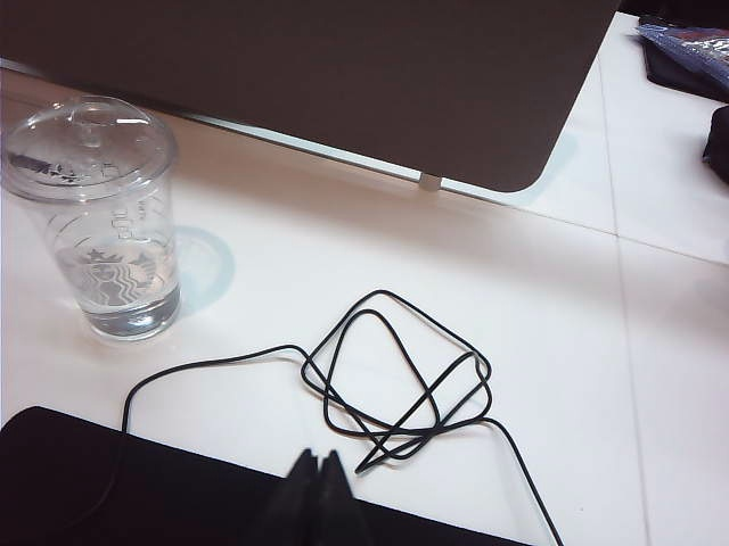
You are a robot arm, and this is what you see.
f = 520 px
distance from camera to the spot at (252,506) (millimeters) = 306
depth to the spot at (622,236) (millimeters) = 538
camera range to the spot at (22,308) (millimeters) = 382
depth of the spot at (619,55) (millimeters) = 875
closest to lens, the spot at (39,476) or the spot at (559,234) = spot at (39,476)
